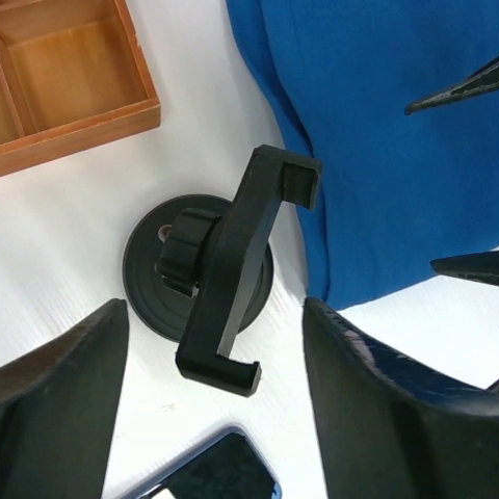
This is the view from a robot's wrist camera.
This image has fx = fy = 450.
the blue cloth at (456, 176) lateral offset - Right by 18.9 centimeters.
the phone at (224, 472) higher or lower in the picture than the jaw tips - Lower.
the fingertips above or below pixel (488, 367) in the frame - Above.
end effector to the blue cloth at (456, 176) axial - 18.6 centimeters.
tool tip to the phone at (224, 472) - 23.9 centimeters.
